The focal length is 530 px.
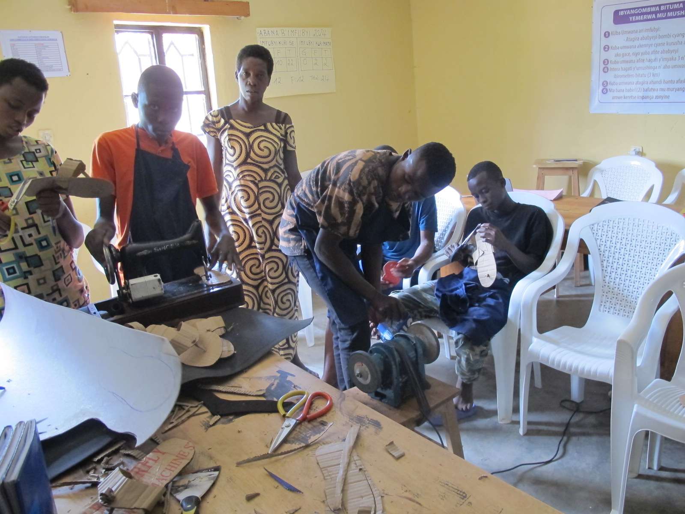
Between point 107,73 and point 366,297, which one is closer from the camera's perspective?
point 366,297

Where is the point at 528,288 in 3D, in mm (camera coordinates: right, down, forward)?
(803, 135, 2277)

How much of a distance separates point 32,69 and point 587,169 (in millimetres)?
3995

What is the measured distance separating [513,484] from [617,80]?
10.9ft

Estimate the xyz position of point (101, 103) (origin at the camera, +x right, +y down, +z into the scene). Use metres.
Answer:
(-1.53, -0.97, 3.34)

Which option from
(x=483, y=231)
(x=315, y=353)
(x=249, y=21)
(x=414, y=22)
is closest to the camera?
(x=483, y=231)

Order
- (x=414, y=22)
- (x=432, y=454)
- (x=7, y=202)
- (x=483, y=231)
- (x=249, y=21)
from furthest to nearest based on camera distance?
(x=414, y=22), (x=249, y=21), (x=483, y=231), (x=7, y=202), (x=432, y=454)

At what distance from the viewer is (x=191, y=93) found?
3830 mm

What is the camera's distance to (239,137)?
228cm

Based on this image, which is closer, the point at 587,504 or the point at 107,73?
the point at 587,504

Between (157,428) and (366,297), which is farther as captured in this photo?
(366,297)

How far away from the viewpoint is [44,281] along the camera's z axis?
164 centimetres

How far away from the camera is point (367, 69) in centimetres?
472

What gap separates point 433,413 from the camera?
1397 mm

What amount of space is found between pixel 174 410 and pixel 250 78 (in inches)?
59.8

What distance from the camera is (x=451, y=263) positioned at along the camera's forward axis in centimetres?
272

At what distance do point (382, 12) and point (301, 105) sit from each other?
128 cm

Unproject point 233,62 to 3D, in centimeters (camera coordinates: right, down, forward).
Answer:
(-79, -142, 386)

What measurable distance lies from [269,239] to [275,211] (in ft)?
0.41

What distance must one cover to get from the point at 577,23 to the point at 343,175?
348 centimetres

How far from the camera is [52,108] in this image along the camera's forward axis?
3170 millimetres

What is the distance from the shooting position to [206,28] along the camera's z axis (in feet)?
12.2

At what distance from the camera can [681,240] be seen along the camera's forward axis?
2.09 m
